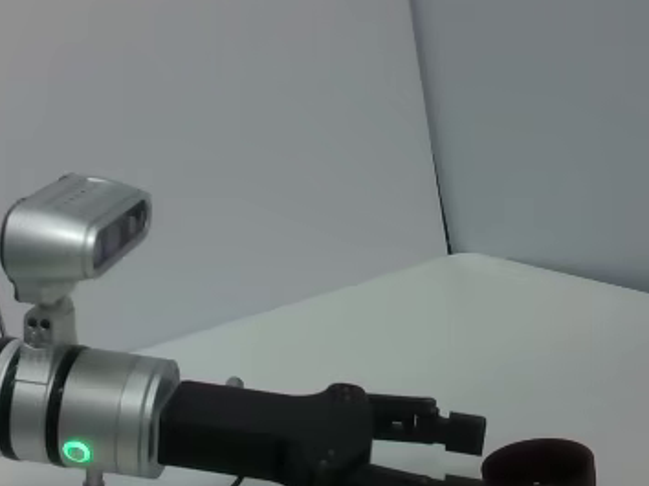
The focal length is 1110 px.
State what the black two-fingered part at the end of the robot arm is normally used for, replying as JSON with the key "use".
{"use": "gripping and holding objects"}
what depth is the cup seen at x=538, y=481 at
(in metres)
0.524
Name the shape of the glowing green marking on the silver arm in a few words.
A ring
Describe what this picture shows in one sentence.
A silver robot arm with a camera mounted on top and a black gripper reaches over a white table toward a dark, reddish round object, with plain grey panels behind.
